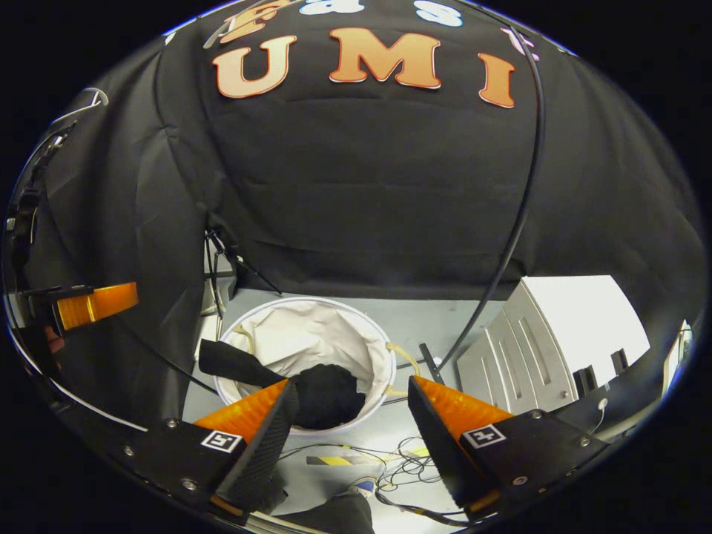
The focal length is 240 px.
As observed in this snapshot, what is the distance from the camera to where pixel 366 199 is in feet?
2.889

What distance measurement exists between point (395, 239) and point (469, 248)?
1.236ft

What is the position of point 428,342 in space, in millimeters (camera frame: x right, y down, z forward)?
(375, 435, 1120)

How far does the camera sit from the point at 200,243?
2.981ft

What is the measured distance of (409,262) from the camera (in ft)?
3.660

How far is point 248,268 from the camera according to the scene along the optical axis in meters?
1.082

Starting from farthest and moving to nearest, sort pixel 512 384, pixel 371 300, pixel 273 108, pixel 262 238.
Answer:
pixel 371 300 > pixel 262 238 > pixel 273 108 > pixel 512 384

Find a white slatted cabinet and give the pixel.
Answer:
[552, 340]

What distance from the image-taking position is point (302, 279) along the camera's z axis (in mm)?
1209

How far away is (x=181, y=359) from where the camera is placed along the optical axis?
2.741ft

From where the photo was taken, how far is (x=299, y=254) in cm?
108.4

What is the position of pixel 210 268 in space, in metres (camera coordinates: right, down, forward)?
(-0.700, 0.002, 0.986)

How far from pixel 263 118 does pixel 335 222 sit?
563 millimetres

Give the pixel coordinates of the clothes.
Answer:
[323,394]

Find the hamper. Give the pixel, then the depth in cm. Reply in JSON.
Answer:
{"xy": [314, 334], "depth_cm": 66.1}

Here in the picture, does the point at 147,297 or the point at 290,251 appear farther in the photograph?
the point at 290,251

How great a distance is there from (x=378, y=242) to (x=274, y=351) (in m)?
0.663

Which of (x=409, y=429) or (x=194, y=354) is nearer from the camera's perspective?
(x=409, y=429)

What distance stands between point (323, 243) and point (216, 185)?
1.817ft

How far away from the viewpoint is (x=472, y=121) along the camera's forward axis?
0.621 m
